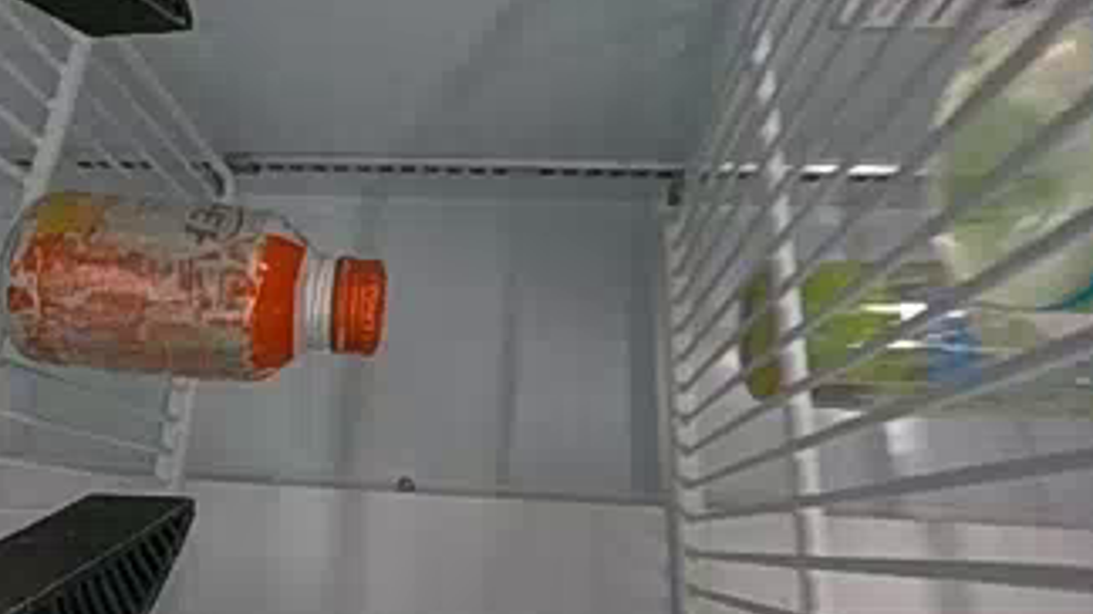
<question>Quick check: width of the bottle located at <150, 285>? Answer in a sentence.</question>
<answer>Measured across, the bottle located at <150, 285> comes to 6.0 cm.</answer>
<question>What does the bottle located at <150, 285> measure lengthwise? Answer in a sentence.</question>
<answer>The physical length of the bottle located at <150, 285> comes to roughly 12.9 cm.</answer>
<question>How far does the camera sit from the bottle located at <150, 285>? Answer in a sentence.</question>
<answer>The range from the camera to the bottle located at <150, 285> is 24.7 cm.</answer>
